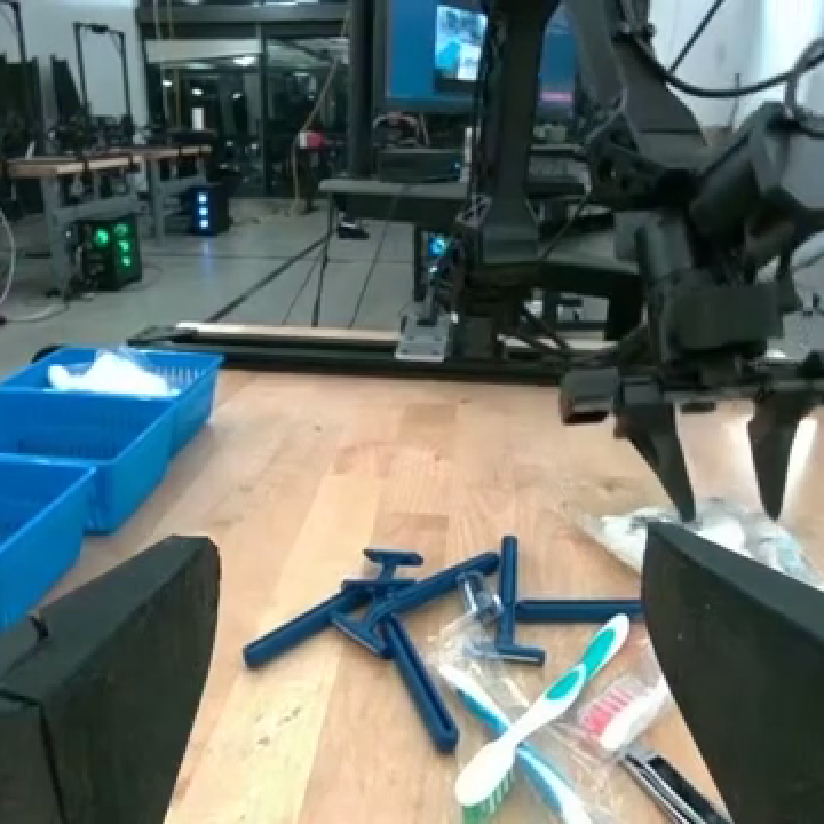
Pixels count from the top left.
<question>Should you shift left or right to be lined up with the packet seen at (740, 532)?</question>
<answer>right</answer>
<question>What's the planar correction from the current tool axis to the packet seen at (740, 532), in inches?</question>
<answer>right: 9.1 in, down: 6.8 in</answer>
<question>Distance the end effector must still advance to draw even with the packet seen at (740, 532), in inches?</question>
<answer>about 12.8 in</answer>
